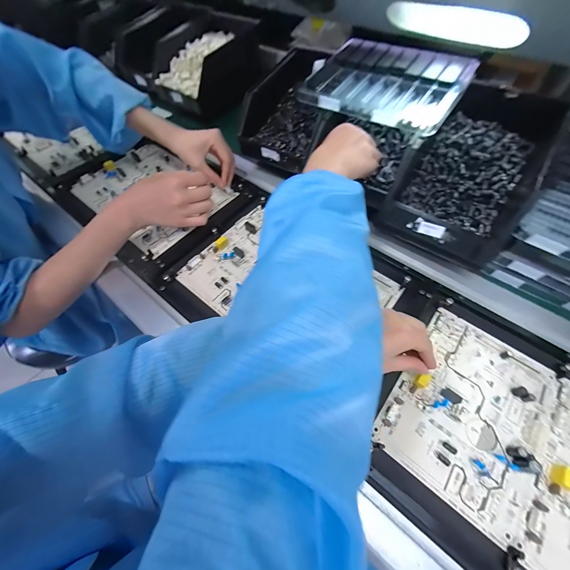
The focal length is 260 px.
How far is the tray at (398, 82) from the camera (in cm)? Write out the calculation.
Edge pixels: (311, 73), (459, 99)
Physical size ≈ 23.0 cm
Apparent size = √((459 − 311)² + (99 − 73)²) = 150 px
Distance from the camera = focal length × physical size ÷ apparent size = 260 × 23.0 ÷ 150 = 39.9 cm
